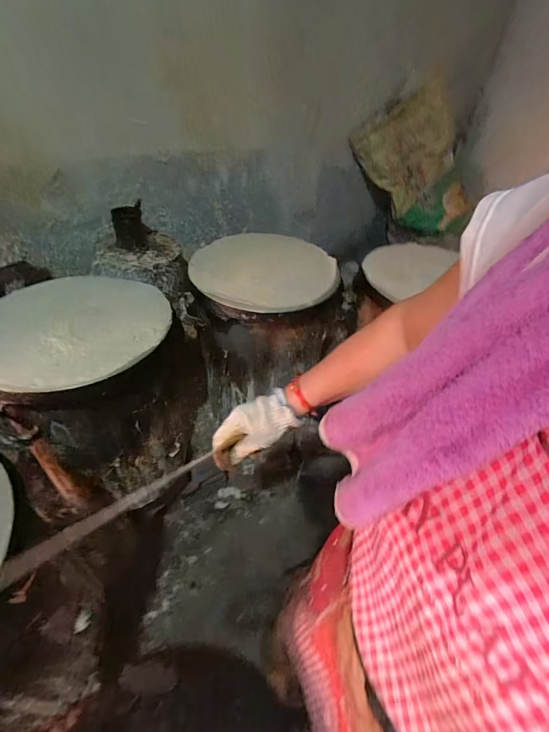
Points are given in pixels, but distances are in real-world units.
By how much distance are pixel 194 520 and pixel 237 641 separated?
39.9cm

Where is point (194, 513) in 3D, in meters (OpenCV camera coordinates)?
(-0.300, 0.549, 1.348)

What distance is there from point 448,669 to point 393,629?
0.069 metres

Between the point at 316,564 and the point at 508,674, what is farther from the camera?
the point at 316,564

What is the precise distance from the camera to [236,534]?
135.5 centimetres

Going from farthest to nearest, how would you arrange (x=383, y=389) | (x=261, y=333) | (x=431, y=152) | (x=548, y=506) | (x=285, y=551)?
(x=431, y=152) → (x=285, y=551) → (x=261, y=333) → (x=383, y=389) → (x=548, y=506)

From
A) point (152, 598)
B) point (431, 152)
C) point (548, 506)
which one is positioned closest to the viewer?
point (548, 506)

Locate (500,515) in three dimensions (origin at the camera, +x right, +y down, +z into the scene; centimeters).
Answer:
(11.0, 7.3, 17.6)

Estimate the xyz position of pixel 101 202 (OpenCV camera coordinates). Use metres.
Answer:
(-0.589, -0.557, 1.233)

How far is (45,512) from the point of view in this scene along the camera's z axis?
969 mm

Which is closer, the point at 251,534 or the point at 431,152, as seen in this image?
the point at 251,534

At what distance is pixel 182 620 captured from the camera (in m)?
1.145

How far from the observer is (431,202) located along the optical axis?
184.2 centimetres

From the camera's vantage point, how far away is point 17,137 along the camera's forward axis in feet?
3.426

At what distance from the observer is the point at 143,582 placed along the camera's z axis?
1.176m

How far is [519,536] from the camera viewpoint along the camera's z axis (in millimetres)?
169

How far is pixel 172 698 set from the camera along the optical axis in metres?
1.015

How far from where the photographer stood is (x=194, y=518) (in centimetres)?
134.1

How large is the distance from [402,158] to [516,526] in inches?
83.33

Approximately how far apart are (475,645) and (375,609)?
4.40 inches

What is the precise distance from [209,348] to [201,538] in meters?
0.741

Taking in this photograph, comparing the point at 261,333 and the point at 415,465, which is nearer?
the point at 415,465

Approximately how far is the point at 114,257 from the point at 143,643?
46.16 inches
